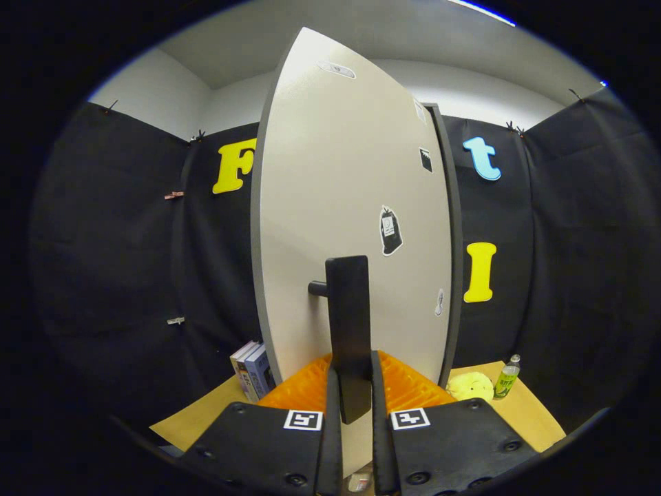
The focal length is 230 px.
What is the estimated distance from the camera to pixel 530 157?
729 mm

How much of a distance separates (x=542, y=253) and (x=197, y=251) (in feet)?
5.391

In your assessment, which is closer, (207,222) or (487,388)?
(487,388)

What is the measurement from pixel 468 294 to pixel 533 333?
472mm

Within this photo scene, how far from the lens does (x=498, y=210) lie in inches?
31.53

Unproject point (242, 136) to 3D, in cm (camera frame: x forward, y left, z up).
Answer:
(97.4, 47.0, 65.5)

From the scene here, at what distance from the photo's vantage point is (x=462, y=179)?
2.699 feet

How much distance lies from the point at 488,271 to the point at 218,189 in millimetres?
1328

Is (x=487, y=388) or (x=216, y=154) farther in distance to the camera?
(x=216, y=154)

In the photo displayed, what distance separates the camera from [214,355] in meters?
0.894

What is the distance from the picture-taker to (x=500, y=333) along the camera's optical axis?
79.4cm

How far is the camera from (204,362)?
883 millimetres

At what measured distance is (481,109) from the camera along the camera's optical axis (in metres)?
0.802

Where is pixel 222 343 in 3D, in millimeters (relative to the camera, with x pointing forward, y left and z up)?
(903, 535, -508)

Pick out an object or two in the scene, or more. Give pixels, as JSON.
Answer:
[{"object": "handle", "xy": [348, 331]}, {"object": "door", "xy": [345, 207]}]

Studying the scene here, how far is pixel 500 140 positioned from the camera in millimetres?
781

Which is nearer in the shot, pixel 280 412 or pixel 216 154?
pixel 280 412

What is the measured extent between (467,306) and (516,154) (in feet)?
3.058
